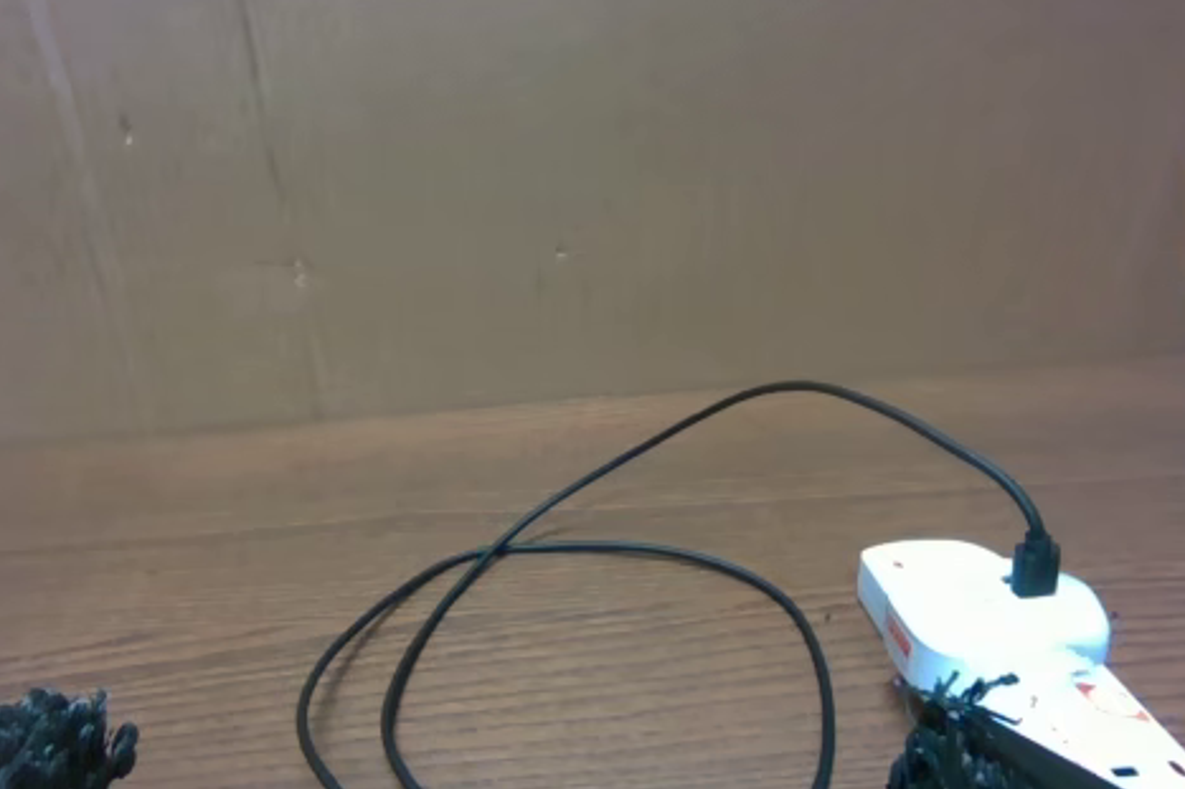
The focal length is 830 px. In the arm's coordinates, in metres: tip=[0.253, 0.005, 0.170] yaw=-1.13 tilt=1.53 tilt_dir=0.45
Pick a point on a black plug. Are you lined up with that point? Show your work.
Black plug: at (1034, 579)
Where the gripper would land, going straight down: below the picture
Error right in the picture ≈ 0.175 m
Error up in the picture ≈ 0.170 m
Picture right, in the arm's axes = (cos(yaw), sin(yaw)) = (cos(-1.13), sin(-1.13)) = (0.427, -0.904)
Picture up, in the arm's axes = (-sin(yaw), cos(yaw)) = (0.904, 0.427)
Move = error right × picture right + error up × picture up = 0.175 × (0.427, -0.904) + 0.170 × (0.904, 0.427) = (0.228, -0.086) m
Target = tip + move = (0.253, 0.005) + (0.228, -0.086) = (0.481, -0.081) m
Length of the move = √(0.228² + (-0.086)²) = 0.244 m
Lined up (within 0.02 m)? 0.244 ≥ 0.02, so no
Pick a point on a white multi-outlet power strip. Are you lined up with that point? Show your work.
White multi-outlet power strip: at (965, 632)
Where the gripper would land, going straight down: below the picture
Error right in the picture ≈ 0.148 m
Error up in the picture ≈ 0.159 m
Picture right, in the arm's axes = (cos(yaw), sin(yaw)) = (cos(-1.13), sin(-1.13)) = (0.427, -0.904)
Picture up, in the arm's axes = (-sin(yaw), cos(yaw)) = (0.904, 0.427)
Move = error right × picture right + error up × picture up = 0.148 × (0.427, -0.904) + 0.159 × (0.904, 0.427) = (0.207, -0.066) m
Target = tip + move = (0.253, 0.005) + (0.207, -0.066) = (0.460, -0.061) m
Length of the move = √(0.207² + (-0.066)²) = 0.217 m
Lined up (within 0.02 m)? 0.217 ≥ 0.02, so no
